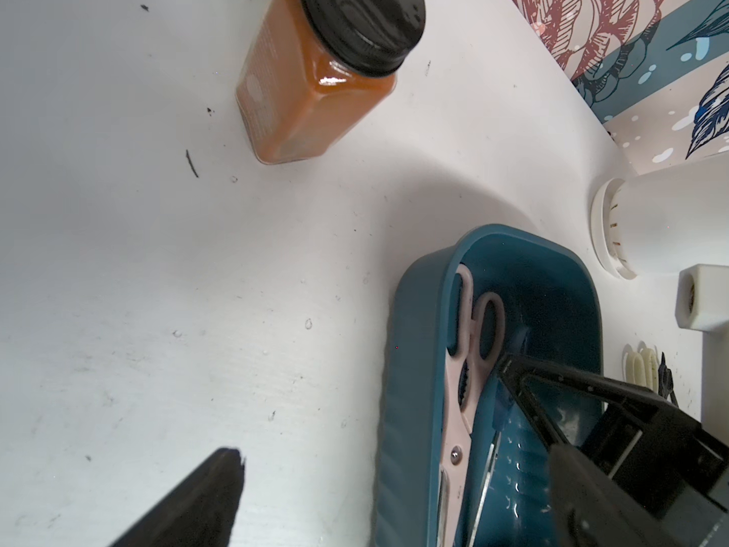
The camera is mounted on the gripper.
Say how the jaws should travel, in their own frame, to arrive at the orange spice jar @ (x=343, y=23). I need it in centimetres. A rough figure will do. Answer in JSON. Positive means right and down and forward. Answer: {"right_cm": -2, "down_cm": -10, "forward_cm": 6}
